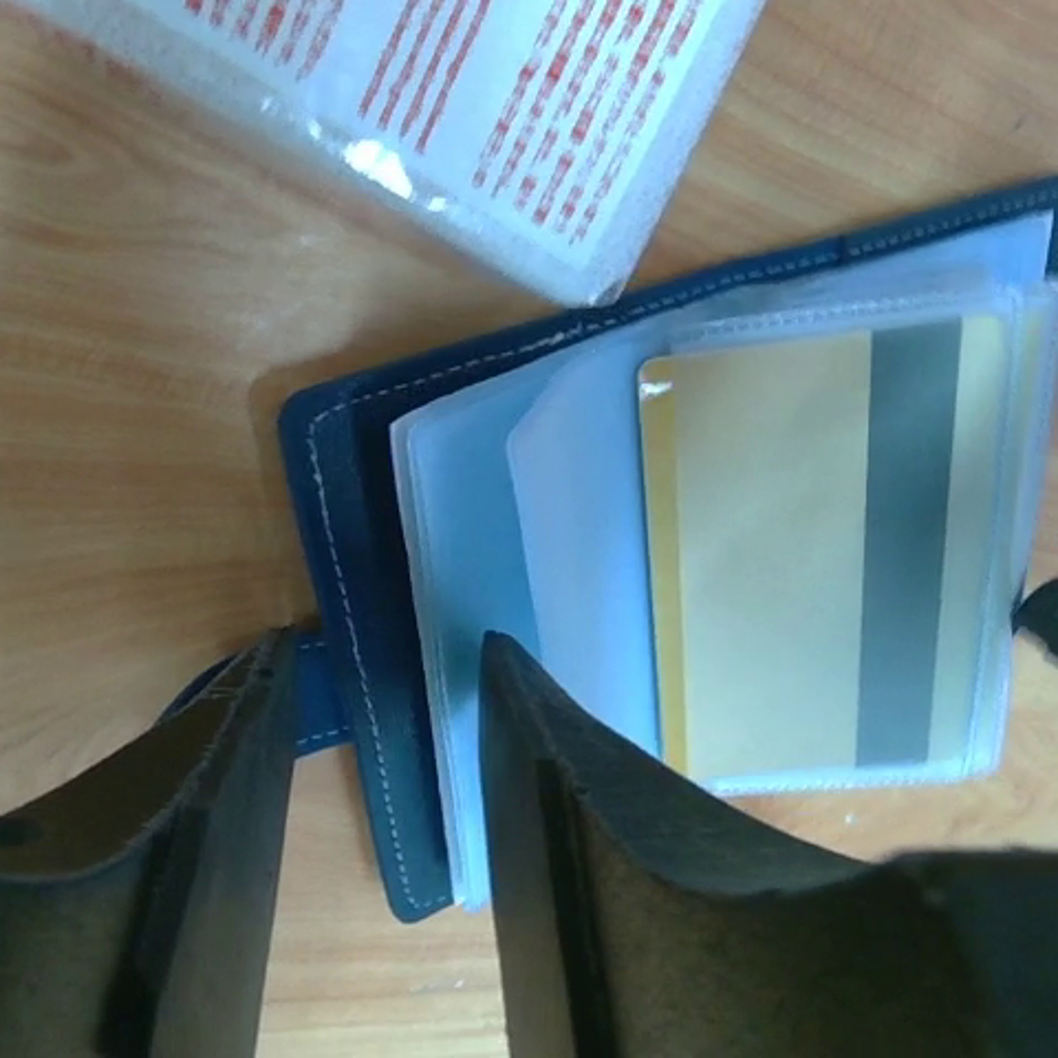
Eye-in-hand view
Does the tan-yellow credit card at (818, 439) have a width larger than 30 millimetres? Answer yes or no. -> Yes
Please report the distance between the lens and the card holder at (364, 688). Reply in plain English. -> The depth of the card holder at (364, 688) is 156 millimetres.
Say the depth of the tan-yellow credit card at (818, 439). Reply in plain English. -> The depth at the tan-yellow credit card at (818, 439) is 151 millimetres.
